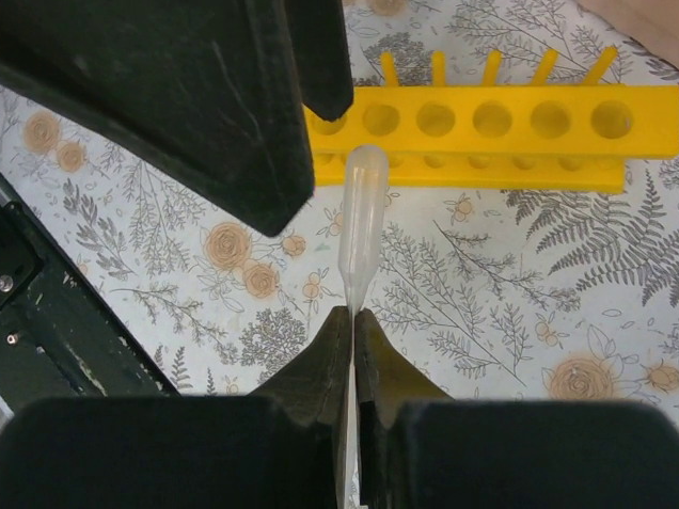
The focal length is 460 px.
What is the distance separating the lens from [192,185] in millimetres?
74

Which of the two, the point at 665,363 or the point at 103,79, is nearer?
the point at 103,79

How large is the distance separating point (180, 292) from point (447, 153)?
250 mm

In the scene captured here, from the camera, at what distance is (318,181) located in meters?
0.366

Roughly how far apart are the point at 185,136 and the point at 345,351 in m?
0.057

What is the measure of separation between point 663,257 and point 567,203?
0.248ft

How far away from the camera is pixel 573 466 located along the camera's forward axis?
3.0cm

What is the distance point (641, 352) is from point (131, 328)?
39.9cm

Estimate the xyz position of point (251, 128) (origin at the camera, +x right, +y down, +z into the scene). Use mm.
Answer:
(-13, -19, 70)

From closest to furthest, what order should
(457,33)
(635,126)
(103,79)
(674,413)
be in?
(103,79) < (635,126) < (674,413) < (457,33)

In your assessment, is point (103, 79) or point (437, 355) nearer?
point (103, 79)

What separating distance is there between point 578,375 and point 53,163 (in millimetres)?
475

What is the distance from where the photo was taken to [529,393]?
0.328 m

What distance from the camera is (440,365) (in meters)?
0.343

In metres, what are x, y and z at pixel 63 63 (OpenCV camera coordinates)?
(-0.038, -0.026, 0.064)

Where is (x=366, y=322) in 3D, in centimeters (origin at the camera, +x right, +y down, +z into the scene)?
(0.7, 1.8, 12.3)

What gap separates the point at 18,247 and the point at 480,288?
400mm

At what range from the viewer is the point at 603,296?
323 millimetres

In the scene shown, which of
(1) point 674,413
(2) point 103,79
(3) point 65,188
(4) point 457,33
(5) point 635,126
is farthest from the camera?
(3) point 65,188

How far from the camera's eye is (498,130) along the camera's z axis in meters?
0.264

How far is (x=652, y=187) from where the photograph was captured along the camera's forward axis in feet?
1.056

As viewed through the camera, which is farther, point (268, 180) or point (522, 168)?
point (522, 168)

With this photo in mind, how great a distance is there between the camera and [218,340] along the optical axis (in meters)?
0.381
